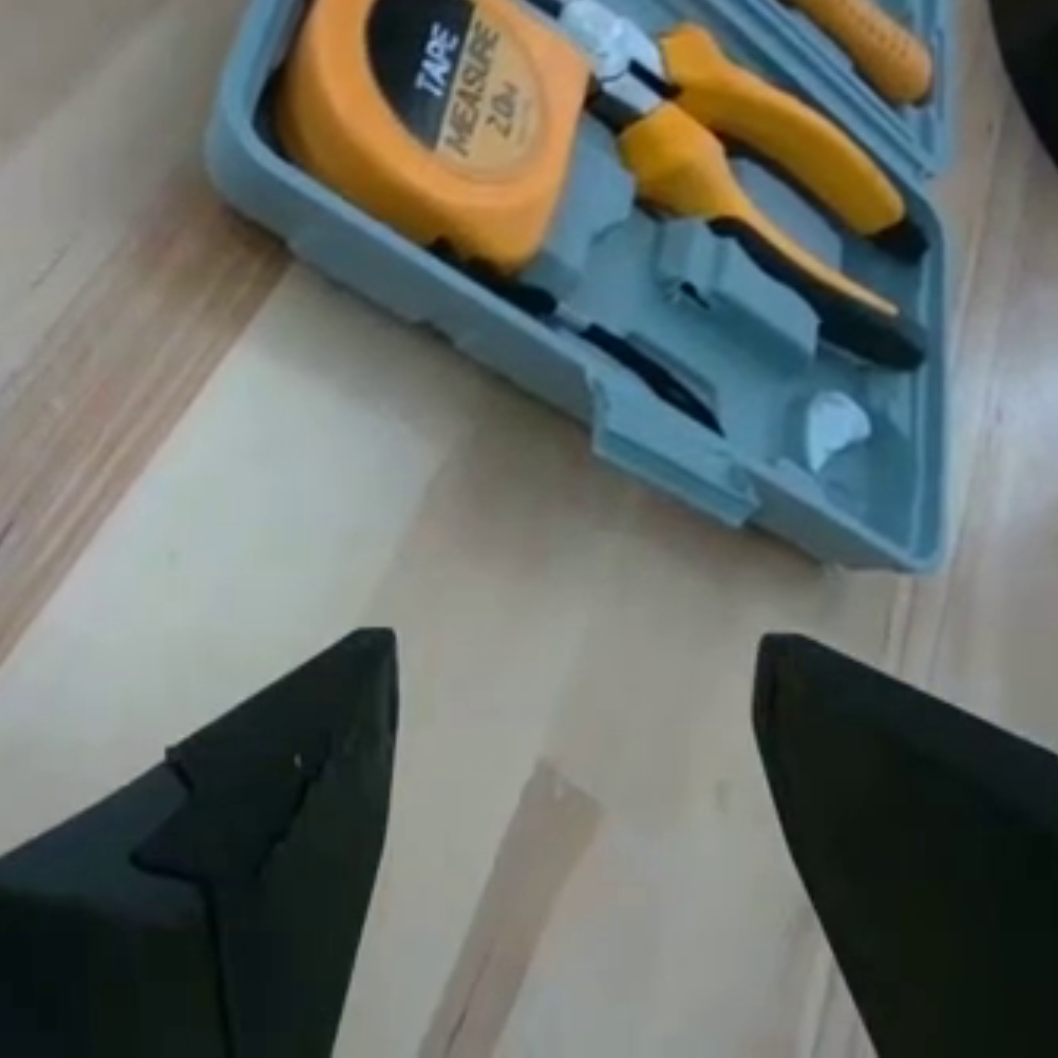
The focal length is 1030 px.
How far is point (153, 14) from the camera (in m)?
0.191
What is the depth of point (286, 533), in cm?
18.3
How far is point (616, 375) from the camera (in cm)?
20.3
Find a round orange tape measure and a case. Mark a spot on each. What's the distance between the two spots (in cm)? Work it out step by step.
Round orange tape measure: at (435, 80), depth ~ 19.1 cm
Case: at (644, 270), depth ~ 24.3 cm
Gap across the image ~ 5.2 cm
Depth gap = 24.3 - 19.1 = 5.2 cm
Straight-line distance = sqrt(gap across the image**2 + depth gap**2) = sqrt(5.2**2 + 5.2**2) = 7.4 cm
